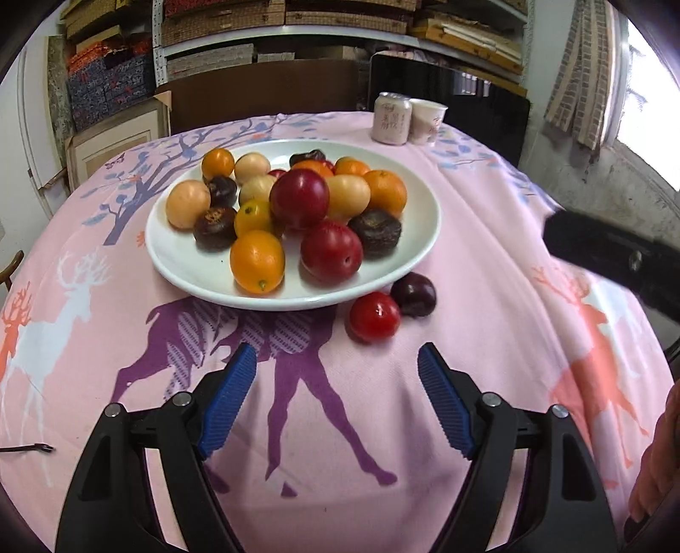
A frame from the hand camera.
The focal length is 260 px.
(1) Estimate, in the real 3D scene, the distance from point (x=433, y=75) to point (x=253, y=311). Give it in cm. Answer in a sentence.
Solution: A string stretched from point (x=433, y=75) to point (x=253, y=311) would measure 122.8 centimeters.
(2) What is the distance between the camera and point (x=433, y=75)? Give it in cm. Answer in a sentence.
Solution: In camera coordinates, point (x=433, y=75) has a depth of 82.7 centimeters.
(3) Check whether the distance from the camera to point (x=264, y=110) exceeds 57 centimeters. True or false?
Solution: True
(4) From this vantage point, how far off is point (x=257, y=391)? Give it in cm. Answer in a sentence.
Solution: The range from the camera to point (x=257, y=391) is 13.2 centimeters.
